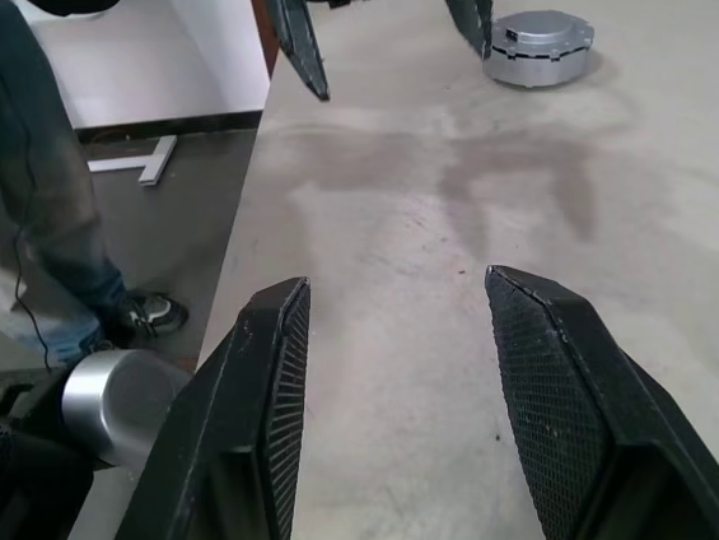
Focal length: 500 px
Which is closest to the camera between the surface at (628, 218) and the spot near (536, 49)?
the surface at (628, 218)

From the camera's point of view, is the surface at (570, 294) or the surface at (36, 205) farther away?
the surface at (36, 205)

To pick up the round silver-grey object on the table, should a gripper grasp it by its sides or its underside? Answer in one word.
Sides

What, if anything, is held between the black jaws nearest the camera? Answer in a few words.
Nothing at all

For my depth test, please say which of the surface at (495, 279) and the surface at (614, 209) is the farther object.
the surface at (614, 209)

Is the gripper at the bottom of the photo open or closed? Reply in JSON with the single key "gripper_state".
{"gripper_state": "open"}

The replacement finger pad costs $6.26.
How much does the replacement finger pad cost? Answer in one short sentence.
The replacement finger pad costs $6.26.

